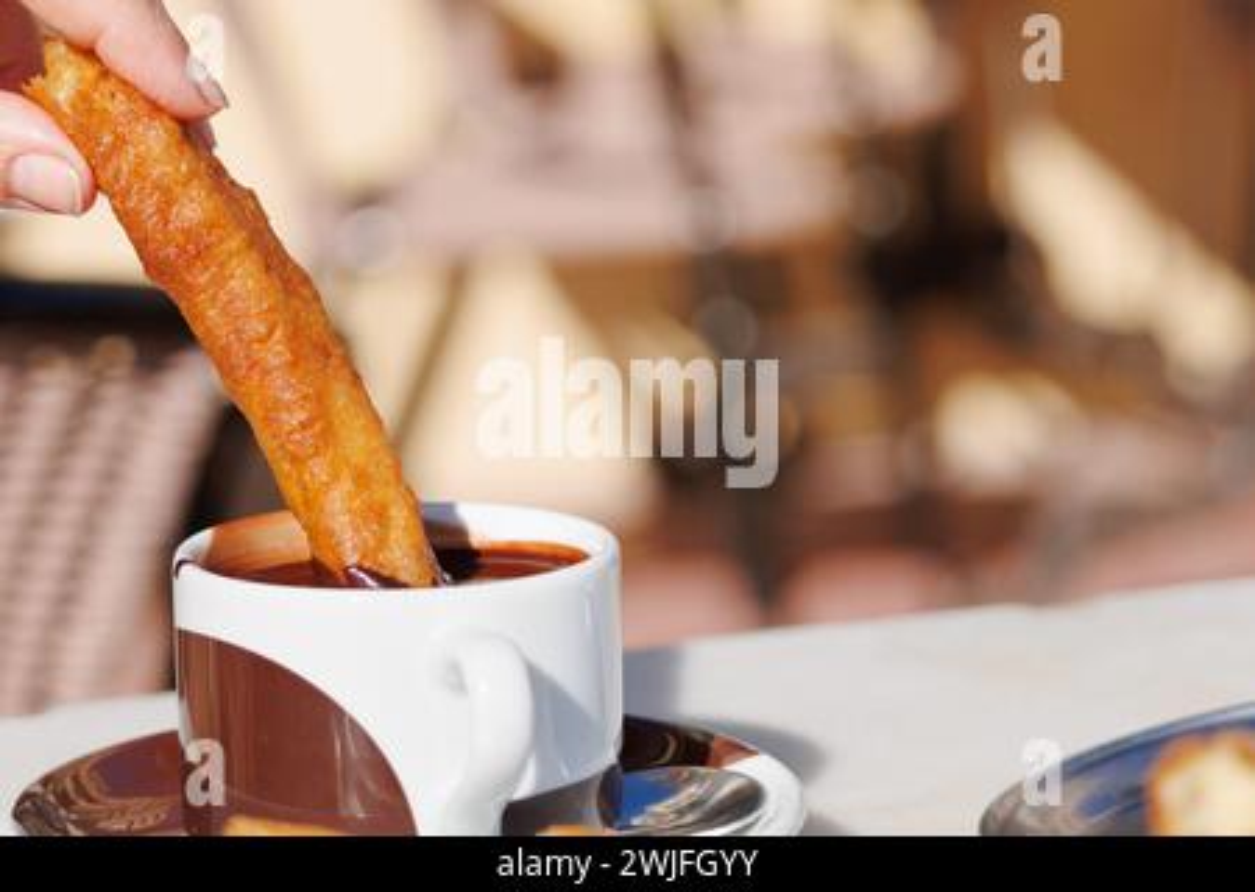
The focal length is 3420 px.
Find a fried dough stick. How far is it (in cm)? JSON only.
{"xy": [246, 319], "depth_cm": 62.1}
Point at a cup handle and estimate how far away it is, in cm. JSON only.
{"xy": [489, 731], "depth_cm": 59.9}
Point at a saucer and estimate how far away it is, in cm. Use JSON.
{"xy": [154, 784], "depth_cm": 67.8}
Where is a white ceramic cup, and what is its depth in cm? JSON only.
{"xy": [419, 662], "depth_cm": 61.4}
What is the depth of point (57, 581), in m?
0.97
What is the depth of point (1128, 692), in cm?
78.1
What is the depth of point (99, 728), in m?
0.76
